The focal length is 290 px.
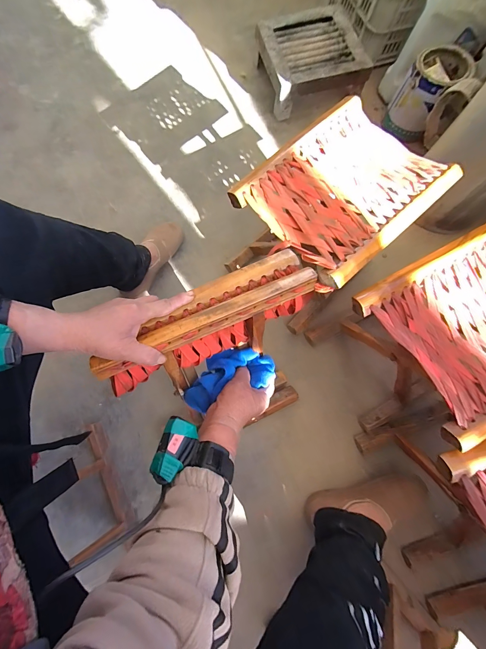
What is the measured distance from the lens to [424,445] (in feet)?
2.225

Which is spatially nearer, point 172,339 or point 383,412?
point 172,339

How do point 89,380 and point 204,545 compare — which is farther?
point 89,380

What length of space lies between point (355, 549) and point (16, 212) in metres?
0.709

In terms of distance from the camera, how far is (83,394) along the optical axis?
2.192 feet

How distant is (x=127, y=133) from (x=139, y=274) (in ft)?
1.785

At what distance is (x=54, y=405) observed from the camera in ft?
2.126

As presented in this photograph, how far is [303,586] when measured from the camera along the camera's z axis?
1.498ft

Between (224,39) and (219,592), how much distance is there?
1.402 meters

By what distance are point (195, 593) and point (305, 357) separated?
1.830 feet

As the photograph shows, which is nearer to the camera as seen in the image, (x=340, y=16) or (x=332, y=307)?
(x=332, y=307)

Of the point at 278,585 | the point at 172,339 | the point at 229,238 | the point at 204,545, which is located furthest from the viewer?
the point at 229,238

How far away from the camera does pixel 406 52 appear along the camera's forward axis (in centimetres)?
83.8

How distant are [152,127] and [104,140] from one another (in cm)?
15.5

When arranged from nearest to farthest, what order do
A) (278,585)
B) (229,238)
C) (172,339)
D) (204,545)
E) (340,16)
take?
(204,545), (172,339), (278,585), (229,238), (340,16)

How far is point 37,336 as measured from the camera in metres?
0.285

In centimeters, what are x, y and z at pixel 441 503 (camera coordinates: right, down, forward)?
(41.6, 38.3, 68.5)

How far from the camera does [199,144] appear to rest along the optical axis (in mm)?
893

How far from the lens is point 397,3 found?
2.836 ft

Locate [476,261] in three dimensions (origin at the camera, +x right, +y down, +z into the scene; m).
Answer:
(0.366, -0.100, 0.519)

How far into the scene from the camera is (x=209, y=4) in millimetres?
999

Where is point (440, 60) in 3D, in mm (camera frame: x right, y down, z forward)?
(506, -686, 838)

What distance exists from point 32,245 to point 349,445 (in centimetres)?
73.0
